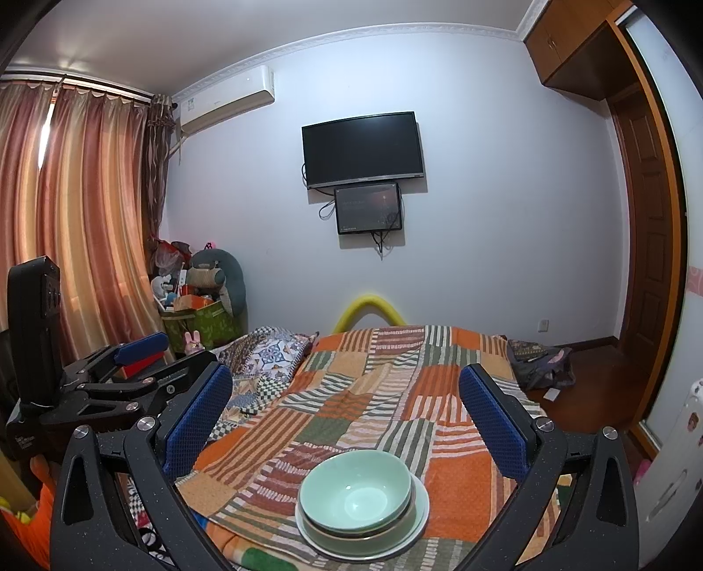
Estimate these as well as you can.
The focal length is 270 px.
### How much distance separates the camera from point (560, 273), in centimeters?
145.9 centimeters

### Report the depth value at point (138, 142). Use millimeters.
1461 millimeters

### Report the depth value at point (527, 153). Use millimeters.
1330 millimeters

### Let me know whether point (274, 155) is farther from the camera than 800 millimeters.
yes

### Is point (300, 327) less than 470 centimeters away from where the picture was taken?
yes

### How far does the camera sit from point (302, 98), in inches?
60.9 inches

